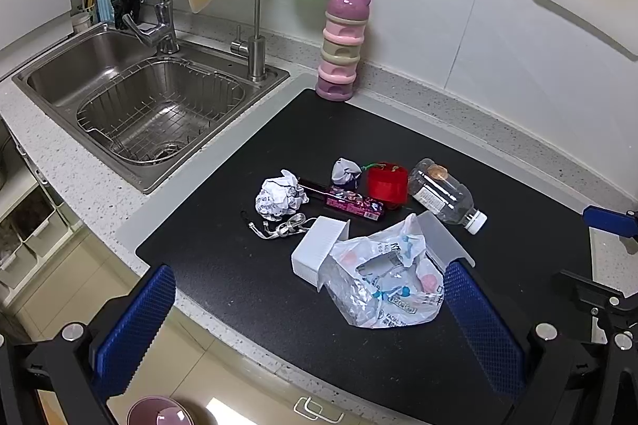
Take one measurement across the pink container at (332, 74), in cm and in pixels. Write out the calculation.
Physical span ≈ 7.3 cm
Opposite edges: (317, 70), (356, 75)
Span in the image = √((356 − 317)² + (75 − 70)²) = 39 px
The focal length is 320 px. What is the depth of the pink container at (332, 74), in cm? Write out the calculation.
Depth = focal length × physical span ÷ span in the image = 320 × 7.3 ÷ 39 = 59.9 cm
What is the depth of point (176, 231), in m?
0.390
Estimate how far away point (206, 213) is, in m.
0.415
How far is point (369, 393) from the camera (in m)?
0.275
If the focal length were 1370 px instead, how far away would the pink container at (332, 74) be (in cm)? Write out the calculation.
Depth = focal length × physical span ÷ span in the image = 1370 × 7.3 ÷ 39 = 256.4 cm
